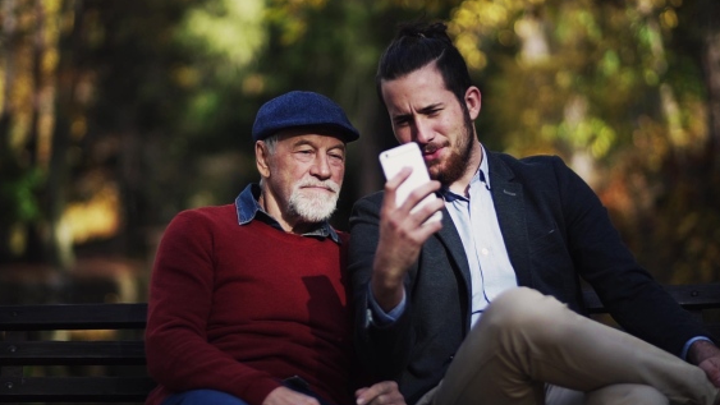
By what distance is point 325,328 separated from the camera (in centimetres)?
470

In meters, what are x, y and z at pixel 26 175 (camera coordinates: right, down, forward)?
(-5.25, -0.42, 20.62)

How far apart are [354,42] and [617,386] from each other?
57.1ft

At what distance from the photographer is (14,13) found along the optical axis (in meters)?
17.0

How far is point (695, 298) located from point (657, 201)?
7691mm

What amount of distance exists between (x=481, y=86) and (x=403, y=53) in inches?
681

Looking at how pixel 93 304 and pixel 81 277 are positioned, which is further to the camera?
pixel 81 277

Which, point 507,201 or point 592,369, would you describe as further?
point 507,201

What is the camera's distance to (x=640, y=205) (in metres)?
13.7

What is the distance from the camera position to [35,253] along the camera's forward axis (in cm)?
2932

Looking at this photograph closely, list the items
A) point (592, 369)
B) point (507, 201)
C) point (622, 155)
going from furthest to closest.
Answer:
point (622, 155), point (507, 201), point (592, 369)

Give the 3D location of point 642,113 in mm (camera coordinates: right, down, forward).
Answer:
(3679, -1165, 17014)

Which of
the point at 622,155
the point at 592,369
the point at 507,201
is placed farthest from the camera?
the point at 622,155

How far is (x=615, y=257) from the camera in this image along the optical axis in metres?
4.73

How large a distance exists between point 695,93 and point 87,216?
78.5 ft

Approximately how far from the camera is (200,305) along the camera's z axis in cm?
451

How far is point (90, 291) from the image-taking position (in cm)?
2487

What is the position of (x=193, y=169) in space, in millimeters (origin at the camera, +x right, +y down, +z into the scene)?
(-3501, -700, 27562)

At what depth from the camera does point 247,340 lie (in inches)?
180

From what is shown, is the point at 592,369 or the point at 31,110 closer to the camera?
the point at 592,369

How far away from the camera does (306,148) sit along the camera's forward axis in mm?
4907

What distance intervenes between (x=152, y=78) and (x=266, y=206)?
950 inches

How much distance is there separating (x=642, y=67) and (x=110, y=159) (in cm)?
2136
